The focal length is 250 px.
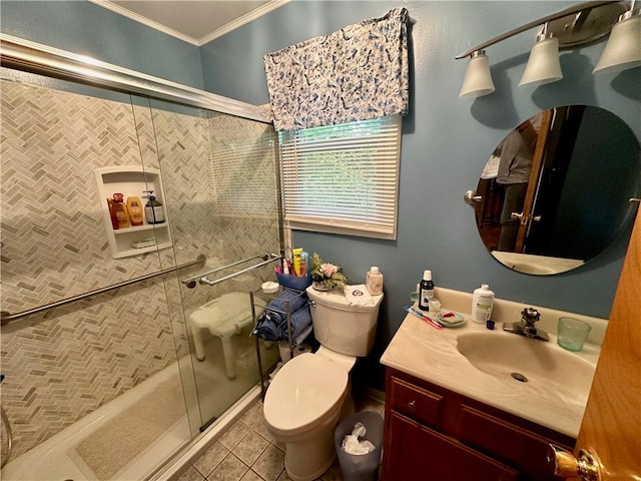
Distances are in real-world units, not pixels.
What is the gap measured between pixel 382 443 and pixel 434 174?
132 cm

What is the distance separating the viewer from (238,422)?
1.57m

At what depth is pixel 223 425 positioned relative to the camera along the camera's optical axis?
1492 millimetres

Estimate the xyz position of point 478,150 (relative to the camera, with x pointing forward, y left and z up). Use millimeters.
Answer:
(1131, -717, 407)

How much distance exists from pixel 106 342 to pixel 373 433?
1720 mm

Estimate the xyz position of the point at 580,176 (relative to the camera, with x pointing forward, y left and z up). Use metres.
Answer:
(0.96, -1.01, 0.25)

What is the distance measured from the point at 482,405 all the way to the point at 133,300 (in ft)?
6.68

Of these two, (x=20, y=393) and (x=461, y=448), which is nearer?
(x=461, y=448)

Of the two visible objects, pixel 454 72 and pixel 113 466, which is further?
pixel 113 466

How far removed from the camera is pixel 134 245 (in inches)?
68.1

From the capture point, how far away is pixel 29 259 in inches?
52.1

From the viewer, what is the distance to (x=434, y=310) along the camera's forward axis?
3.96 feet

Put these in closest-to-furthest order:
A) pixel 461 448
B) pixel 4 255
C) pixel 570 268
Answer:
pixel 461 448 < pixel 570 268 < pixel 4 255

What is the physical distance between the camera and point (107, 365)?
1.63 meters

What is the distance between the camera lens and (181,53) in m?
1.86

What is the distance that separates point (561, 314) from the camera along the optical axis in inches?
41.3

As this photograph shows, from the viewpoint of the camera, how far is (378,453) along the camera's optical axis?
1.15m

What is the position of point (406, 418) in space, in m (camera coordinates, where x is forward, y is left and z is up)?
(0.96, -0.33, -0.69)

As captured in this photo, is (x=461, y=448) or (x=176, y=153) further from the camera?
(x=176, y=153)

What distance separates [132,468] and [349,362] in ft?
4.14

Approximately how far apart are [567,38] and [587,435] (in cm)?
123

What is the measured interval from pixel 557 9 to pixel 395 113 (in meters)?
0.64

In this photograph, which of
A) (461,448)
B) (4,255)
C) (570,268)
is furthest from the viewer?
(4,255)
